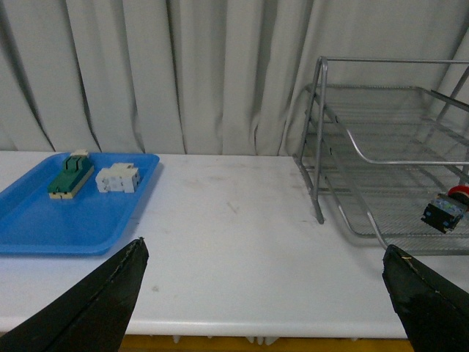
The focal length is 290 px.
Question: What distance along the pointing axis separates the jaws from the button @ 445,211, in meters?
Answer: 0.205 m

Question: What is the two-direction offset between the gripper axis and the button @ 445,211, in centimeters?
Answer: Right 24.5 cm and down 13.7 cm

